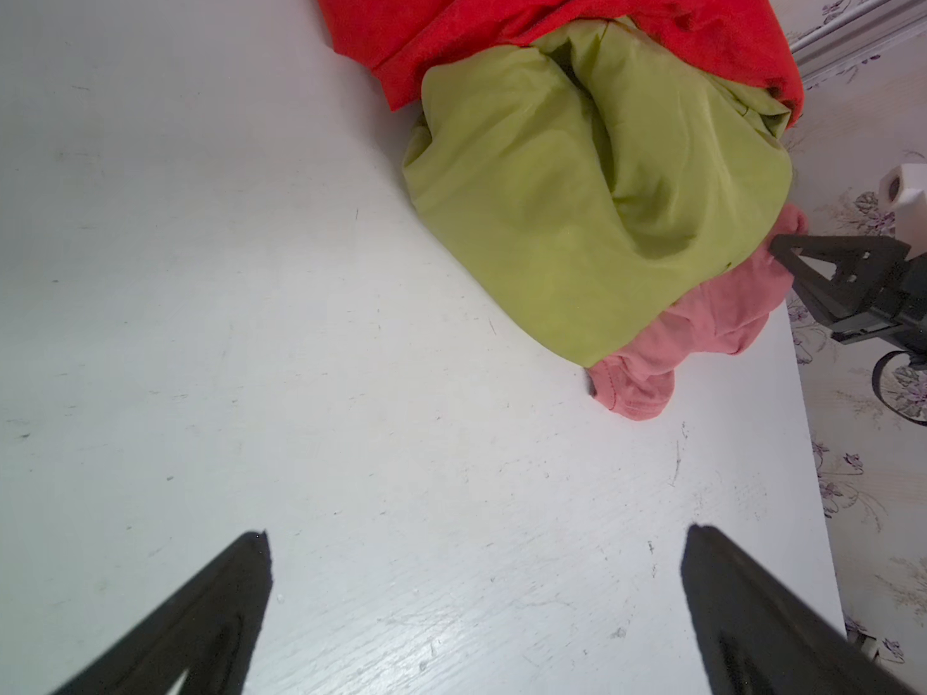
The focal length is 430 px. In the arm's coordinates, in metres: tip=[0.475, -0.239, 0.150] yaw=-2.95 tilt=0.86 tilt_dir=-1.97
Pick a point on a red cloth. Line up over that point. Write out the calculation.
Red cloth: at (423, 0)
Where the gripper would land: (320, 477)
Offset right in the image ≈ 0.016 m
Offset up in the image ≈ 0.210 m
Image right, in the arm's axes = (cos(yaw), sin(yaw)) = (cos(-2.95), sin(-2.95)) = (-0.982, -0.190)
Image up, in the arm's axes = (-sin(yaw), cos(yaw)) = (0.190, -0.982)
Move = offset right · image right + offset up · image up = 0.016 · (-0.982, -0.190) + 0.210 · (0.190, -0.982) = (0.024, -0.209) m
New position = tip + move = (0.475, -0.239) + (0.024, -0.209) = (0.499, -0.448) m
Length of the move = √(0.024² + (-0.209)²) = 0.210 m
Already lined up (within 0.02 m)? 0.210 ≥ 0.02, so no
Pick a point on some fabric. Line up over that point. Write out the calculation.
Fabric: at (714, 319)
Where the gripper would land: (320, 477)
Offset right in the image ≈ 0.304 m
Offset up in the image ≈ 0.097 m
Image right, in the arm's axes = (cos(yaw), sin(yaw)) = (cos(-2.95), sin(-2.95)) = (-0.982, -0.190)
Image up, in the arm's axes = (-sin(yaw), cos(yaw)) = (0.190, -0.982)
Move = offset right · image right + offset up · image up = 0.304 · (-0.982, -0.190) + 0.097 · (0.190, -0.982) = (-0.280, -0.153) m
New position = tip + move = (0.475, -0.239) + (-0.280, -0.153) = (0.195, -0.392) m
Length of the move = √((-0.280)² + (-0.153)²) = 0.319 m
Already lined up (within 0.02 m)? 0.319 ≥ 0.02, so no
